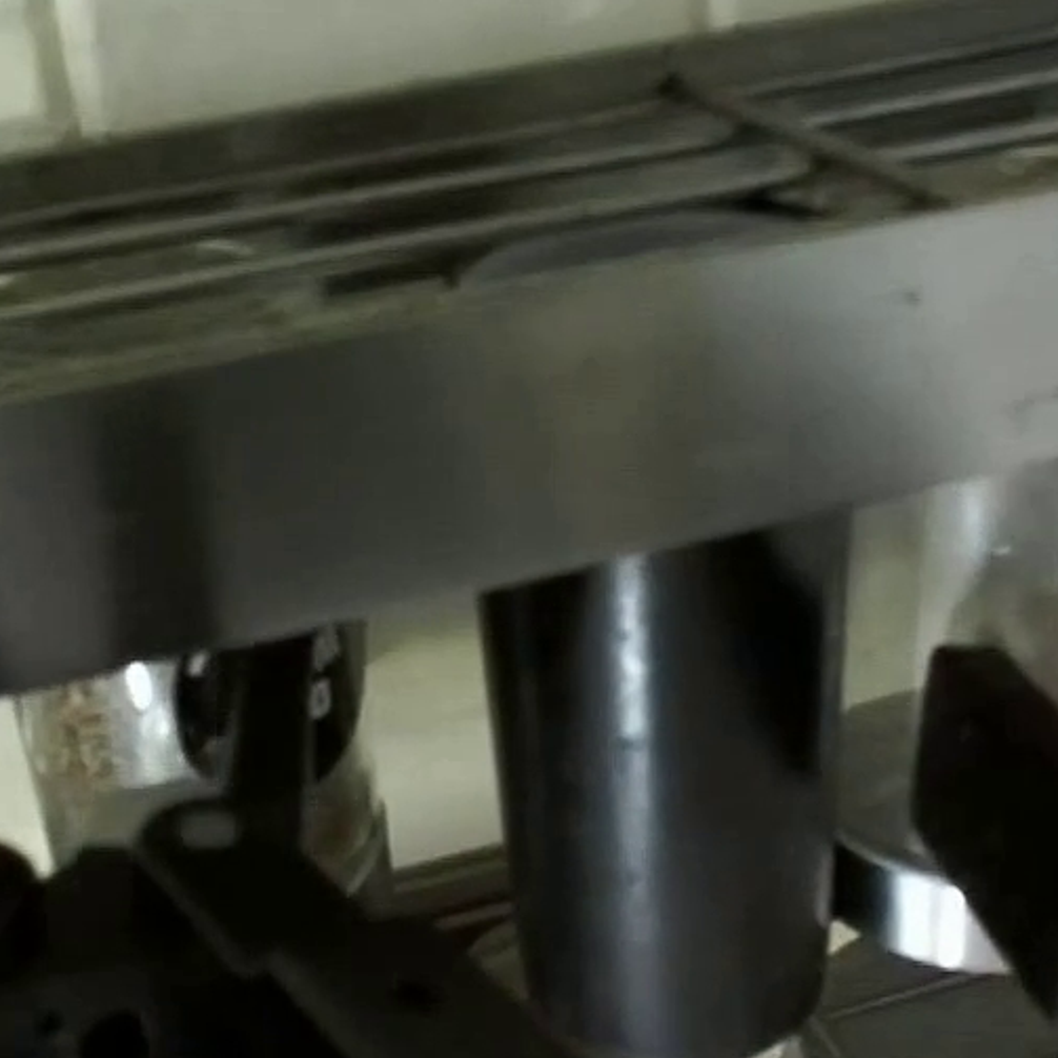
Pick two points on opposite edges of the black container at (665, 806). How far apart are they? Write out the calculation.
Real size ≈ 3.4 cm
Edge pixels: (503, 822), (825, 785)
Size in pixels = √((825 − 503)² + (822 − 785)²) = 324 px
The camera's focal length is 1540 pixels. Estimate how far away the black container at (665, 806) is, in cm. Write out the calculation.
Depth = focal length × real size / size in pixels = 1540 × 3.4 / 324 = 16.2 cm
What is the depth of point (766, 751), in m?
0.156
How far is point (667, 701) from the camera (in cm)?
15.1
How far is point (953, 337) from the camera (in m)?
0.126
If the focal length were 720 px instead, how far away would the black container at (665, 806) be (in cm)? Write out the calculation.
Depth = focal length × real size / size in pixels = 720 × 3.4 / 324 = 7.6 cm
